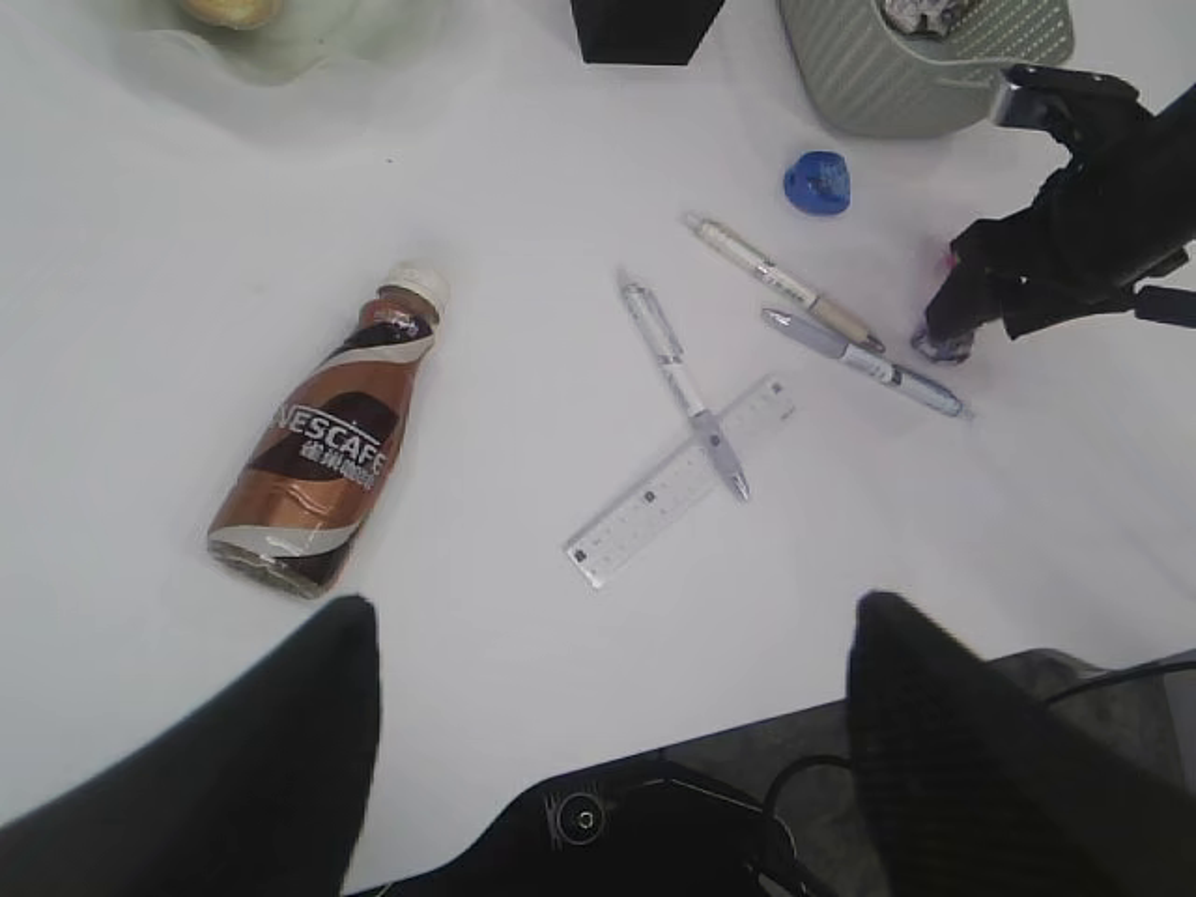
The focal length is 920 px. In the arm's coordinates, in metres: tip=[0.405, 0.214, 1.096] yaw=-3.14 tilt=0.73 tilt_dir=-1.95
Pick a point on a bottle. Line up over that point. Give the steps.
Bottle: at (292, 514)
Where the gripper would land: (378, 686)
Offset right in the picture ~ -0.045 m
Offset up in the picture ~ 0.067 m
Picture right, in the arm's axes = (cos(yaw), sin(yaw)) = (cos(-3.14), sin(-3.14)) = (-1.000, -0.002)
Picture up, in the arm's axes = (-sin(yaw), cos(yaw)) = (0.002, -1.000)
Move = offset right * picture right + offset up * picture up = -0.045 * (-1.000, -0.002) + 0.067 * (0.002, -1.000) = (0.045, -0.067) m
Target = tip + move = (0.405, 0.214) + (0.045, -0.067) = (0.450, 0.147) m
Length of the move = sqrt(0.045**2 + (-0.067)**2) = 0.081 m
Lined up to begin with (within 0.02 m)? 0.081 >= 0.02, so no
